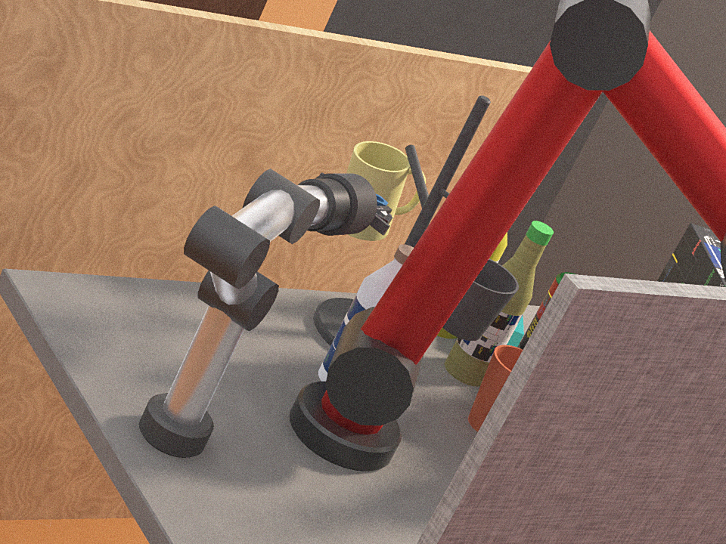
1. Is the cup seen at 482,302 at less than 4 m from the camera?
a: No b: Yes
b
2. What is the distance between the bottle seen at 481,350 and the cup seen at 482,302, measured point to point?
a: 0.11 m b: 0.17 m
b
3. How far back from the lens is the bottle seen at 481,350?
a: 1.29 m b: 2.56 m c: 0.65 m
b
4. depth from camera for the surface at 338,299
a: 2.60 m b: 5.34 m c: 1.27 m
a
